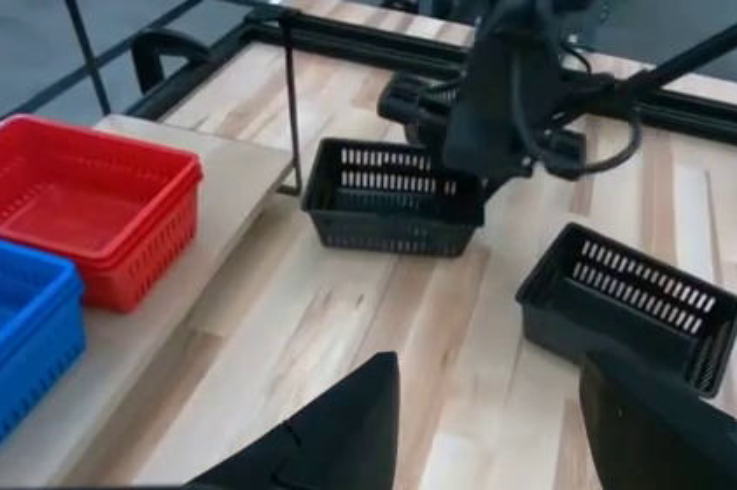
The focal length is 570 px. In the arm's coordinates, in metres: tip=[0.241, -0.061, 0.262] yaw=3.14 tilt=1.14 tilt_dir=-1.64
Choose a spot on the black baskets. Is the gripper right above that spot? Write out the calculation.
Black baskets: at (622, 317)
Spot straight below the gripper: below the picture
Gap right in the picture ~ 0.192 m
Gap up in the picture ~ 0.269 m
Picture right, in the arm's axes = (cos(yaw), sin(yaw)) = (cos(3.14), sin(3.14)) = (-1.000, 0.002)
Picture up, in the arm's axes = (-sin(yaw), cos(yaw)) = (-0.002, -1.000)
Move = gap right * picture right + gap up * picture up = 0.192 * (-1.000, 0.002) + 0.269 * (-0.002, -1.000) = (-0.193, -0.269) m
Goal = tip + move = (0.241, -0.061) + (-0.193, -0.269) = (0.048, -0.330) m
Length of the move = sqrt((-0.193)**2 + (-0.269)**2) = 0.331 m
Lined up (within 0.02 m)? 0.331 >= 0.02, so no
